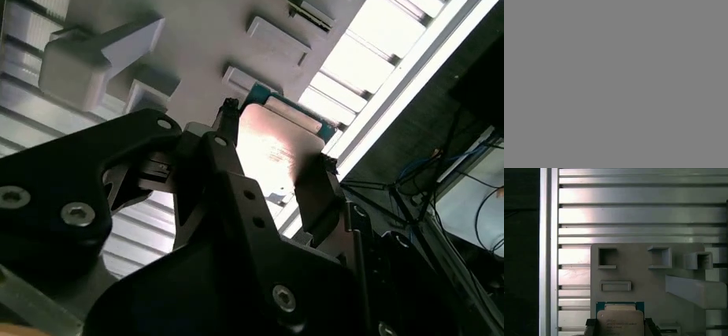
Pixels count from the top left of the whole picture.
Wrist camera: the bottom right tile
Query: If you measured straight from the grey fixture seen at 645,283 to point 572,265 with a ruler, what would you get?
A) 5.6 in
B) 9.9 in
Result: A
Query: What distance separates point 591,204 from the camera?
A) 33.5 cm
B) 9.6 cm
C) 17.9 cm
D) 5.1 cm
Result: A
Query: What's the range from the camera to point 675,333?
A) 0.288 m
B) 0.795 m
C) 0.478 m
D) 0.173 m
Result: A
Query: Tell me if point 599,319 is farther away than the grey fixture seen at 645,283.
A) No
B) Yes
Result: A
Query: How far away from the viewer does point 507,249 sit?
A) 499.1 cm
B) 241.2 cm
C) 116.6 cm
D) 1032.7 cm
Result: C
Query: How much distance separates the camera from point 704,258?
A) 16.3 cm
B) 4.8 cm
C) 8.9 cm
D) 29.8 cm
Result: D
